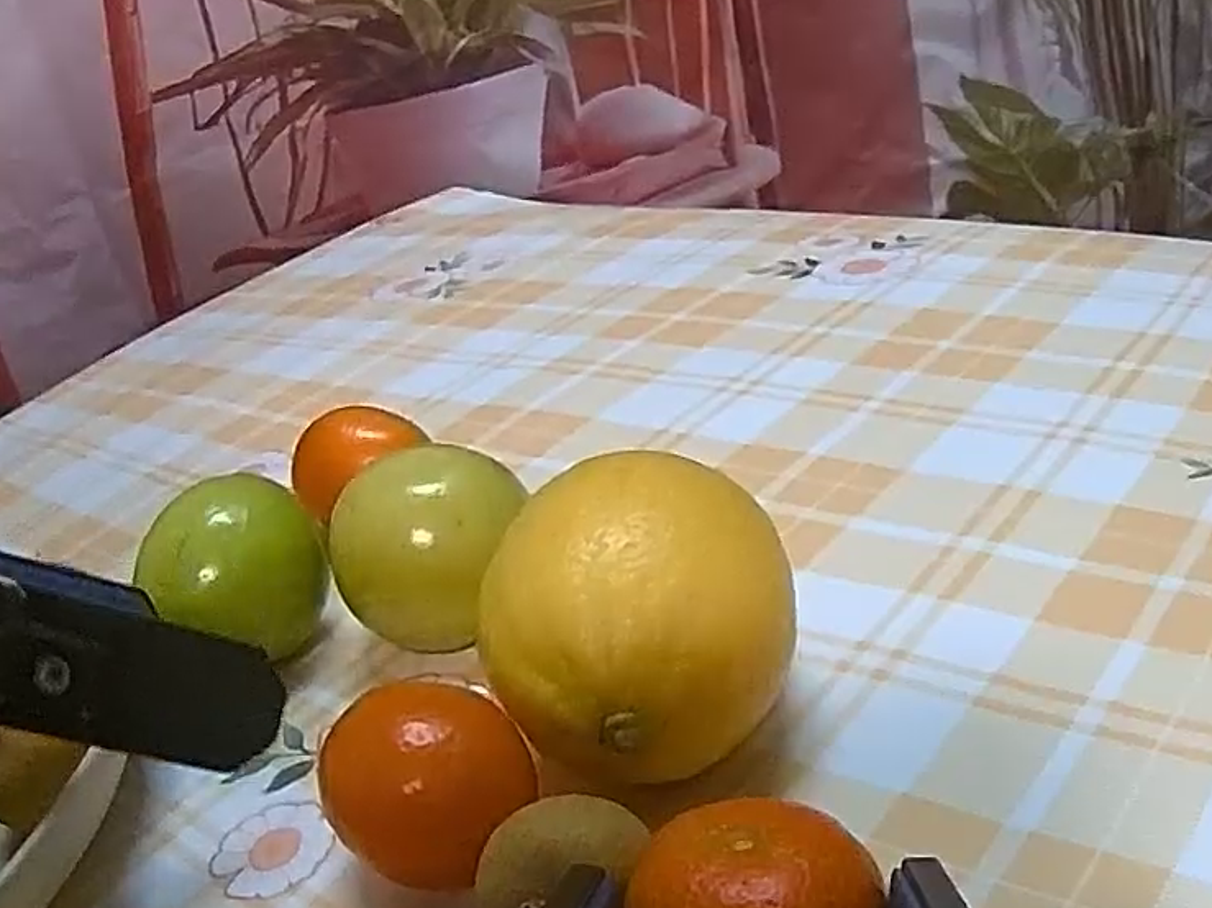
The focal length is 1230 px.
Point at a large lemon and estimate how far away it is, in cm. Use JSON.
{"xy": [640, 610], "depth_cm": 19.0}
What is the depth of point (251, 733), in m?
0.159
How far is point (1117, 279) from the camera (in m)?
0.393
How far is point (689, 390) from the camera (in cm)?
36.4
